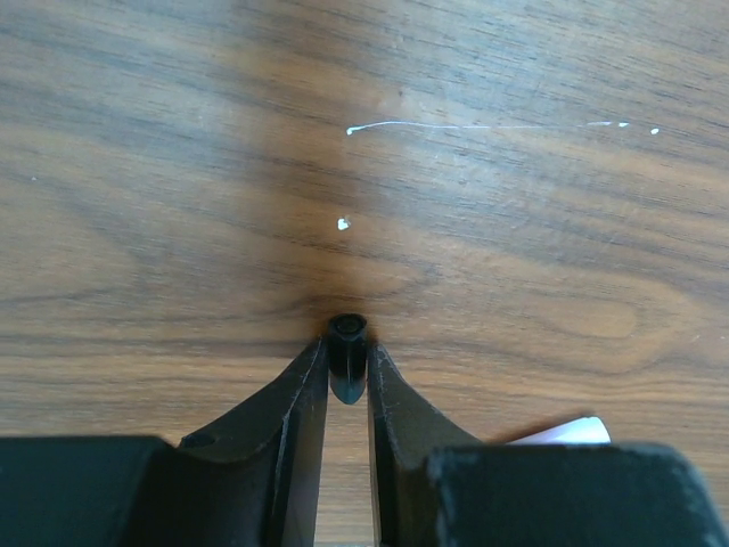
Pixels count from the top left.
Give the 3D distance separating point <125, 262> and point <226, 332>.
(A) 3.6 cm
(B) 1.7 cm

(A) 3.6 cm

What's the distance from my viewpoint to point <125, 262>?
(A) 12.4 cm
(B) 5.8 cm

(A) 12.4 cm

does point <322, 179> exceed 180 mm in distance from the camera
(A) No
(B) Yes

(A) No

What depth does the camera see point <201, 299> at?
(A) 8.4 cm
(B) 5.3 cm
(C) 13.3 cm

(C) 13.3 cm

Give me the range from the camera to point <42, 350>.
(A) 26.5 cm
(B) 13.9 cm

(B) 13.9 cm

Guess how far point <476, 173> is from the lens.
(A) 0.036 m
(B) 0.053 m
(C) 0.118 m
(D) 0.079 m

(C) 0.118 m

